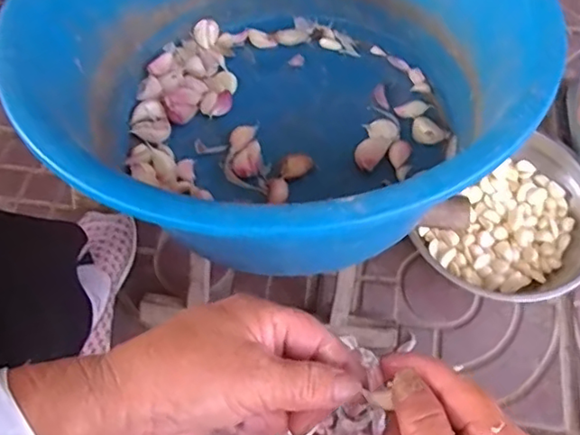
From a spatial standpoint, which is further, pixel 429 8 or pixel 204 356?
pixel 429 8

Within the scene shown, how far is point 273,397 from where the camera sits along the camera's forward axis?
26.4 cm

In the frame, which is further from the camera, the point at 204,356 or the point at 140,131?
the point at 140,131

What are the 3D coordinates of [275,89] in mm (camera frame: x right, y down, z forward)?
(-12, -114, 510)

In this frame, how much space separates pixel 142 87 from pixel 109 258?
0.902ft

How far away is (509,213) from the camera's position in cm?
72.9

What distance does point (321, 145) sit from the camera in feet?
1.560

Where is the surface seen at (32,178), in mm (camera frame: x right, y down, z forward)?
(-344, -54, 807)

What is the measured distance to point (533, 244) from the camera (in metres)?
0.714

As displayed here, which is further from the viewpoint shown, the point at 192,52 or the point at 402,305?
the point at 402,305

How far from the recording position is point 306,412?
0.281 meters

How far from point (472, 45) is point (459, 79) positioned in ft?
0.121

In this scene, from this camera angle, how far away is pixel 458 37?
1.486 feet

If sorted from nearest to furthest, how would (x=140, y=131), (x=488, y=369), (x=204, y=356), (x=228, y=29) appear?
(x=204, y=356), (x=140, y=131), (x=228, y=29), (x=488, y=369)

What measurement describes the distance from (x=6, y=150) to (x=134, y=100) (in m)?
0.435

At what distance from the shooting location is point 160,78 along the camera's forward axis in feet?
1.621

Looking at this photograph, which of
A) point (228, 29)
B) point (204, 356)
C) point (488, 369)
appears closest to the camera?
point (204, 356)

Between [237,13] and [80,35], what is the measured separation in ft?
0.520

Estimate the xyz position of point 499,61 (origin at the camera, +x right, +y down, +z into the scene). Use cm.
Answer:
(14.7, -11.0, 39.4)

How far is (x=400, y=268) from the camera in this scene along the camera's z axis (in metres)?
0.737

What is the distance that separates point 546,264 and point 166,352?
58.0 centimetres

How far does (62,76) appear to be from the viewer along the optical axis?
398mm

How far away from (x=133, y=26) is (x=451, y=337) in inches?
19.29
